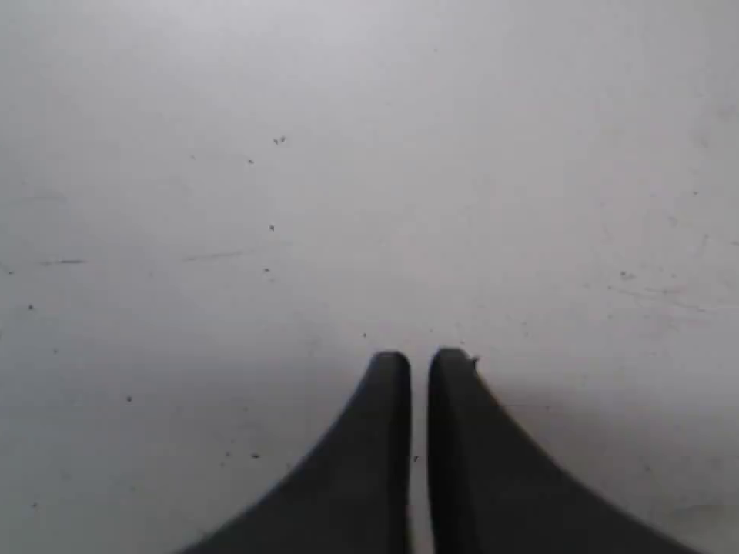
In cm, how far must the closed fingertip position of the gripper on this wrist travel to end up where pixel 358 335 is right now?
5.7

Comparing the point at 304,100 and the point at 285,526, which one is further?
the point at 304,100

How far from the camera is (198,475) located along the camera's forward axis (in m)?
0.186

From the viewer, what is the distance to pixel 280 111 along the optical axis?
0.165 meters

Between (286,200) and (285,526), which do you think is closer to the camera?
(285,526)

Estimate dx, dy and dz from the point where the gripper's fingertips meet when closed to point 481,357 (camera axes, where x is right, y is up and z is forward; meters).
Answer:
(0.021, 0.001, 0.057)

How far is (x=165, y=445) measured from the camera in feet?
0.603

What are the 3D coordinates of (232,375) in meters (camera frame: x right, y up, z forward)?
(-0.035, -0.025, 0.180)

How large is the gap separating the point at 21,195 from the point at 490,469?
0.449 feet

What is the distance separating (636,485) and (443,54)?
0.126 m

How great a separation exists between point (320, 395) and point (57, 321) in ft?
0.219

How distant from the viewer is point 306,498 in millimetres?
74

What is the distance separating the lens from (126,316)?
0.176m

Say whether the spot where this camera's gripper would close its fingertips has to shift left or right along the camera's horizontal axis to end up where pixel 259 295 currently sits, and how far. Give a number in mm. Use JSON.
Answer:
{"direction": "left", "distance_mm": 36}

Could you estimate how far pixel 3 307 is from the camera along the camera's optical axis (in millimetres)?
175

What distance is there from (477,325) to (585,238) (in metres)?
0.035

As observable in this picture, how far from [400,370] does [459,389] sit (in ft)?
0.038

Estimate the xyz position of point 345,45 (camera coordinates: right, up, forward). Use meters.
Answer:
(-0.006, 0.055, 0.161)

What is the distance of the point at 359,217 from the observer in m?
0.171

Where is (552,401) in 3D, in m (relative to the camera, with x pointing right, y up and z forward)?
(0.048, -0.033, 0.183)

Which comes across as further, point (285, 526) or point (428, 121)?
point (428, 121)

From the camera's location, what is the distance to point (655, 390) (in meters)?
0.183

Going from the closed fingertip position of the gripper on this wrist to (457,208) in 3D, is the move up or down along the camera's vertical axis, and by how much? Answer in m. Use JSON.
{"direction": "up", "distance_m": 0.039}

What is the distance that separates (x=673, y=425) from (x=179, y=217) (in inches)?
5.48

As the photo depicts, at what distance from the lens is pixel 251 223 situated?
17.1 centimetres
